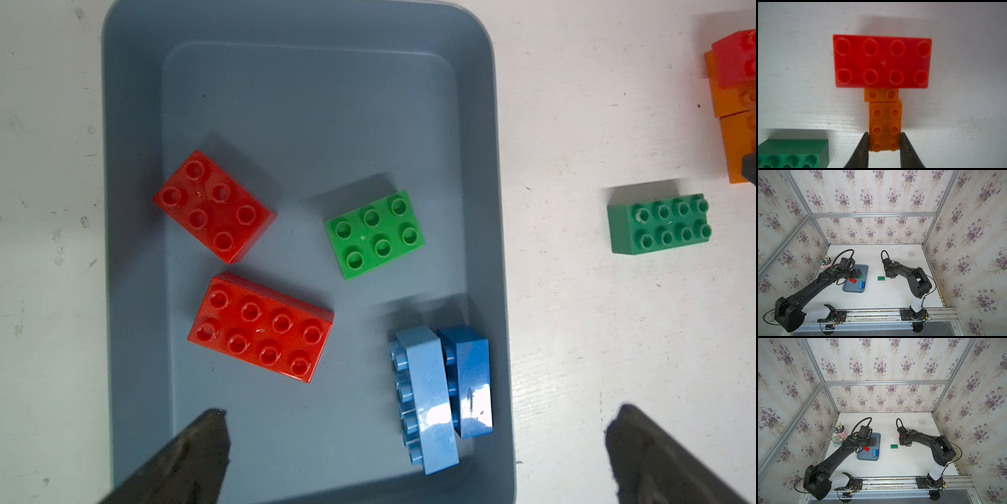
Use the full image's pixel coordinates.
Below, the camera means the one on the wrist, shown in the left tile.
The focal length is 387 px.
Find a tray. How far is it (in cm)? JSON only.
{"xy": [294, 17], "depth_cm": 20.5}
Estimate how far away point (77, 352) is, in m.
0.197
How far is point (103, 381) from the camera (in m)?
0.199
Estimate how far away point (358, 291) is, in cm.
22.7
